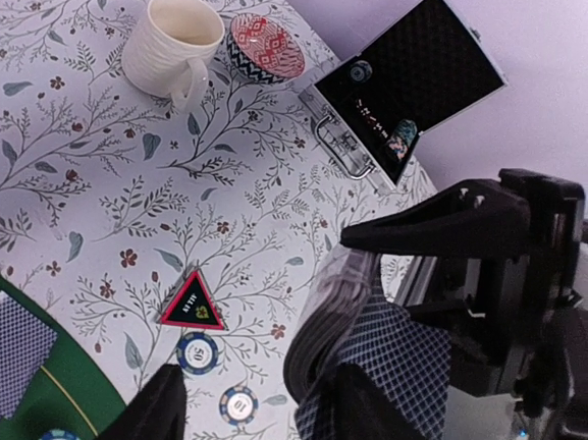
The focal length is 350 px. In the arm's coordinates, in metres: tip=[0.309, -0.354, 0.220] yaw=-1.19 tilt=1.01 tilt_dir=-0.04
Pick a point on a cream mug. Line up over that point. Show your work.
Cream mug: at (172, 43)
Where the gripper would land: (123, 359)
Gap right in the image ~ -0.017 m (measured in the arm's xy plane; from this camera angle, the point appears right of the landing spot)
Gap up in the image ~ 0.276 m
Image right, in the arm's axes = (cos(yaw), sin(yaw)) = (cos(-1.19), sin(-1.19)) = (0.372, -0.928)
Image up, in the arm's axes = (-sin(yaw), cos(yaw)) = (0.928, 0.372)
Move = gap right * image right + gap up * image up = -0.017 * (0.372, -0.928) + 0.276 * (0.928, 0.372) = (0.250, 0.118) m
Goal = tip + move = (0.309, -0.354) + (0.250, 0.118) = (0.559, -0.236) m
Length of the move = sqrt(0.250**2 + 0.118**2) = 0.276 m
Already lined up (within 0.02 m)? 0.276 >= 0.02, so no
